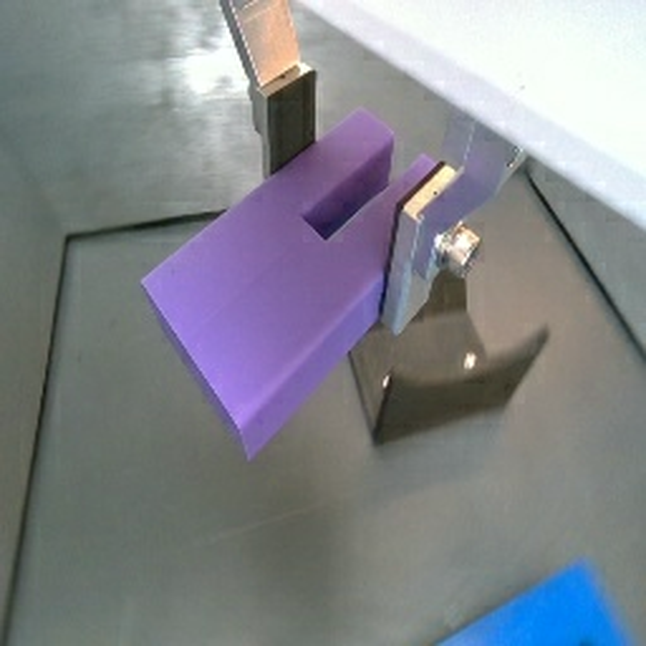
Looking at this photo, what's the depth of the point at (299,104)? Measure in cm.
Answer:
15.3 centimeters or so.
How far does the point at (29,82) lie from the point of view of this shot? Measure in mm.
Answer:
That's 372 millimeters.
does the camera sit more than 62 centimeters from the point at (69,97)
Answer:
No
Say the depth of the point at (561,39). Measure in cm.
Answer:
Roughly 6.0 centimeters from the viewpoint.
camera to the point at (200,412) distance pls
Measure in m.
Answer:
The point at (200,412) sits about 0.316 meters away.
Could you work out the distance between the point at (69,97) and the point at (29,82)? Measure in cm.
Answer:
Around 3.5 centimeters.
